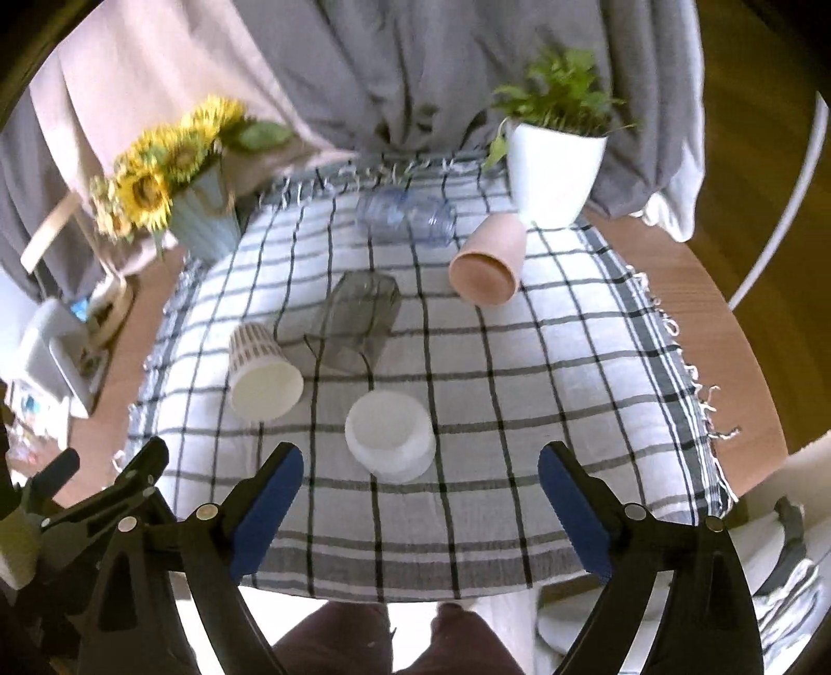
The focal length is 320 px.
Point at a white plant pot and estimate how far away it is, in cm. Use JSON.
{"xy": [553, 166], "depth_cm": 32.8}
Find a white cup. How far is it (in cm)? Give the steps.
Pixel: (391, 440)
Opposite edges: (362, 464), (422, 404)
Apparent span = sqrt((422 - 362)^2 + (464 - 404)^2) = 85 px
True span ≈ 6.1 cm
Depth = focal length * true span / apparent span = 320 * 6.1 / 85 = 23.0 cm
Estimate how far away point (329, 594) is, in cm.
20.7
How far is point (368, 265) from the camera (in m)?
0.403
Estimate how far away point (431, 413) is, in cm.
28.9
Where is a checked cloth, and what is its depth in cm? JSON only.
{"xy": [546, 395], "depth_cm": 28.5}
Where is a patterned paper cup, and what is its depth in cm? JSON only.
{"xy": [263, 377], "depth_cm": 26.3}
